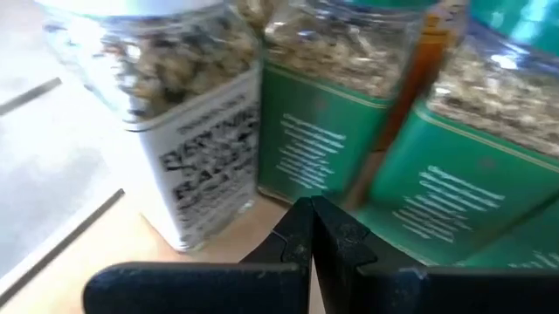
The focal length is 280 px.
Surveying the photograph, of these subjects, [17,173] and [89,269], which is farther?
[17,173]

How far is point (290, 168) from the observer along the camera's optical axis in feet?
0.365

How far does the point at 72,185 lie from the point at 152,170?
128.3 cm

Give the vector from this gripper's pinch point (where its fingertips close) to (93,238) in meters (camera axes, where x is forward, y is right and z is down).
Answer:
(0.008, -0.089, 0.014)

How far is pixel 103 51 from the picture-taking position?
5.3 centimetres

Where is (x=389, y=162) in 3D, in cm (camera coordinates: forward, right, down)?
(9.3, 3.6, 0.1)

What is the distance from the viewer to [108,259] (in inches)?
4.43

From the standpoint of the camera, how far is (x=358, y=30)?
0.069 m

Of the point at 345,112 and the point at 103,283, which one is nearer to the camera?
the point at 103,283

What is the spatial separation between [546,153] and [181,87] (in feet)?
0.283

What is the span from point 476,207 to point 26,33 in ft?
8.289

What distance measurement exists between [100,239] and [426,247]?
0.432 feet

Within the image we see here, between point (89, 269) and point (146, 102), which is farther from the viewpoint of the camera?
point (89, 269)

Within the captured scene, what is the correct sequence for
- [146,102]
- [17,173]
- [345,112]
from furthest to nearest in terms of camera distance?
1. [17,173]
2. [345,112]
3. [146,102]

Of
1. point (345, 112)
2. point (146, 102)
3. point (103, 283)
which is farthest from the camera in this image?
point (345, 112)

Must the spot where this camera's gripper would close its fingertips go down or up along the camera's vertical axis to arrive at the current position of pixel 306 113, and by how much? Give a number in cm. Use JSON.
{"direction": "up", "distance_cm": 3.3}

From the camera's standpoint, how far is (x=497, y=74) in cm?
6.4

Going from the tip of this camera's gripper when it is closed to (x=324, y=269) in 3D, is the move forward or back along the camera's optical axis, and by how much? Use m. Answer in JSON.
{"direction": "back", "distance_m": 0.027}

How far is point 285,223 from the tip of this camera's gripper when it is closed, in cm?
3.2

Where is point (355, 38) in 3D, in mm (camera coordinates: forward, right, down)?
(70, 18, -30)

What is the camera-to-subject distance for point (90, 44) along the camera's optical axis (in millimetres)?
53

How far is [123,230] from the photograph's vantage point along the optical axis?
12.1 cm

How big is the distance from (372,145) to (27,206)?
52.59 inches

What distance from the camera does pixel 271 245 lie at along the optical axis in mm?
67

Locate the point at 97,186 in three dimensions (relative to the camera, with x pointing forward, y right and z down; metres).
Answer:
(1.093, -0.718, 0.104)

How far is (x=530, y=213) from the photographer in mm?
79

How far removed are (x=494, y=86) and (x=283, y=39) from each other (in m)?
0.053
